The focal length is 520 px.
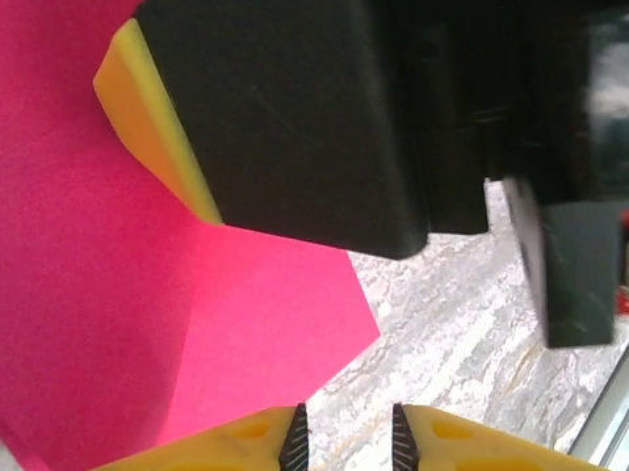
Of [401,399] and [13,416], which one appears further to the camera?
[401,399]

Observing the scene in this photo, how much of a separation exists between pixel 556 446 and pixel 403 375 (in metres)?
0.114

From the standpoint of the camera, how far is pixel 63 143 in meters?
0.110

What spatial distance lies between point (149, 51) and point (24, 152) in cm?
4.6

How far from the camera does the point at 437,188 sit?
0.084m

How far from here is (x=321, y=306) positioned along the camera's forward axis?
0.150m

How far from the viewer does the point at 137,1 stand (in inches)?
4.59

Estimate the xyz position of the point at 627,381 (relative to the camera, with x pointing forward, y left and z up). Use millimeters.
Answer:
(274, -173, -81)

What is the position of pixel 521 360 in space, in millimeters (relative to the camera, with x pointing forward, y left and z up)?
(211, -87, -52)

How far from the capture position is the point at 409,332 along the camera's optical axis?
171 mm

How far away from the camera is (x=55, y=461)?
11.2 centimetres

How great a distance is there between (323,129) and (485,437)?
0.051 meters

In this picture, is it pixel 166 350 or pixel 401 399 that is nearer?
pixel 166 350

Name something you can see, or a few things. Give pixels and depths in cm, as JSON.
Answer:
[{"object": "paper", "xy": [47, 252], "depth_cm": 10.9}]

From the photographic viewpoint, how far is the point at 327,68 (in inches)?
2.78

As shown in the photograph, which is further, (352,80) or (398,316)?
(398,316)

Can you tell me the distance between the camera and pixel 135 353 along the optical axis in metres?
0.121

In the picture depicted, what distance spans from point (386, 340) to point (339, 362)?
0.020 m
